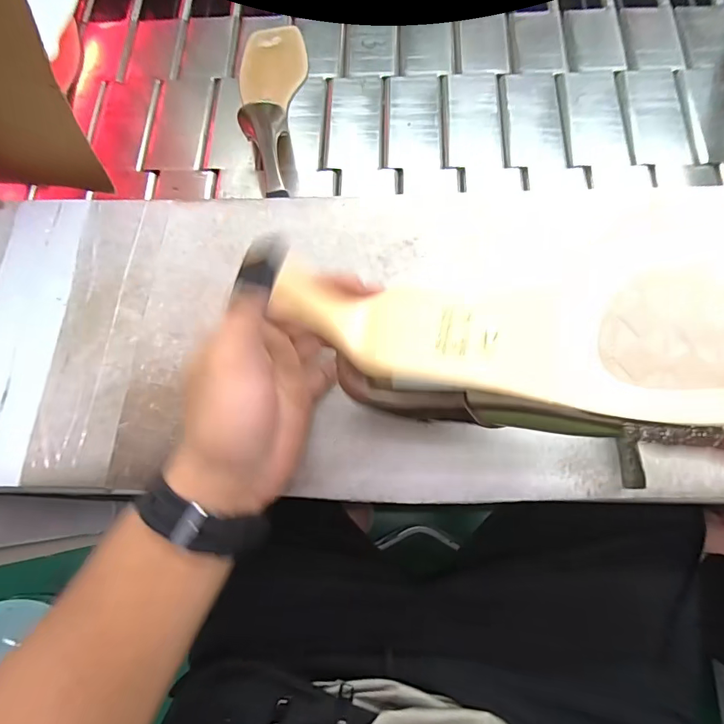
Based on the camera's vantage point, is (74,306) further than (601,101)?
No

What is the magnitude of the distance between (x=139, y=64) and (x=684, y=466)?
67.2 centimetres

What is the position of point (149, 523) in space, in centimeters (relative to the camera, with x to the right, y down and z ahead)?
(-10.9, 8.3, 21.7)

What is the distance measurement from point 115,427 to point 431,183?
36.4 cm

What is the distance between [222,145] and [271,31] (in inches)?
6.56

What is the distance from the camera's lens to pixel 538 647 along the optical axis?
433 millimetres

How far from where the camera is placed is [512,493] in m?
0.301

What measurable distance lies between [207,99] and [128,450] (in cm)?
39.4

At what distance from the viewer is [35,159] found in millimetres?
358

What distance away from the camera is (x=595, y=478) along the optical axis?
29.6 cm

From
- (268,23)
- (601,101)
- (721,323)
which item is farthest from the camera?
(268,23)

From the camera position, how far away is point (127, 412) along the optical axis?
0.318 metres

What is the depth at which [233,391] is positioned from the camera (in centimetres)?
21.1

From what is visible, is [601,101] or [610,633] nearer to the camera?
[610,633]

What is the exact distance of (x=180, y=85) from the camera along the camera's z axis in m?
0.486

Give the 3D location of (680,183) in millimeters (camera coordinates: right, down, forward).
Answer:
(317, -178, 423)

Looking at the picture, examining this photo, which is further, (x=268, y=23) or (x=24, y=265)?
(x=268, y=23)

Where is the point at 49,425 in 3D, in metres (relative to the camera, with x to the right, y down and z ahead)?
(-0.233, 0.048, 0.316)

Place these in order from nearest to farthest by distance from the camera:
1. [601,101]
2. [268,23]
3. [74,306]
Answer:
[74,306], [601,101], [268,23]

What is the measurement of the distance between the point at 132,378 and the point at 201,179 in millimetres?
237

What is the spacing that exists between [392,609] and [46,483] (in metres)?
0.368

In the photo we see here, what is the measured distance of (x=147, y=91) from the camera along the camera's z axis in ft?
1.589

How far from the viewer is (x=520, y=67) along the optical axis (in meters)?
0.476
